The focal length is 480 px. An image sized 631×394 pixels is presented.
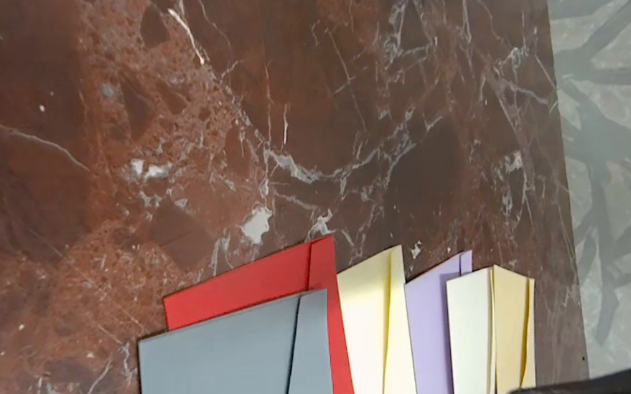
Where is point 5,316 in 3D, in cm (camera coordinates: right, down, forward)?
(-10.1, 3.7, 14.5)

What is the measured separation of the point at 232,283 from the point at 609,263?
0.675m

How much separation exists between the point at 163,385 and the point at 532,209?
1.562ft

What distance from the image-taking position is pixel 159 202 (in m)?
0.194

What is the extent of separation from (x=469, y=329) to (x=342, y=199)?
18.2 centimetres

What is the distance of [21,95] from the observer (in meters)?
0.150

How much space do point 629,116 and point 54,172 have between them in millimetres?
759

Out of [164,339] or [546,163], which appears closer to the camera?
[164,339]

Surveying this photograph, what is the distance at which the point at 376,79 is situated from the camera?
0.336 metres

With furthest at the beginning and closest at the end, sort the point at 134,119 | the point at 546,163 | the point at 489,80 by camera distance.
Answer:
1. the point at 546,163
2. the point at 489,80
3. the point at 134,119

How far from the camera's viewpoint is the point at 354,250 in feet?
0.995

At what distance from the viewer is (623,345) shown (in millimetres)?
740

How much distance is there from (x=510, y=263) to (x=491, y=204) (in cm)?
6.2

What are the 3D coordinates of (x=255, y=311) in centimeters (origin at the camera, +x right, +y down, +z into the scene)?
(-3.0, 5.0, 23.2)

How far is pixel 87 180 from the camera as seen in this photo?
0.554 ft

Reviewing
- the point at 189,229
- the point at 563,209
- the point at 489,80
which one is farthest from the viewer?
the point at 563,209

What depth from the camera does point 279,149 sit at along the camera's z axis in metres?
0.254

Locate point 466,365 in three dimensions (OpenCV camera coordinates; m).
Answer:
(0.109, 0.118, 0.401)

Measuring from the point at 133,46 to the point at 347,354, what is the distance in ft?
0.637

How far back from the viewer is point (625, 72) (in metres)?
0.721

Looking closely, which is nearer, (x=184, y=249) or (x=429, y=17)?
(x=184, y=249)

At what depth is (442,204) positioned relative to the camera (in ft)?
1.315
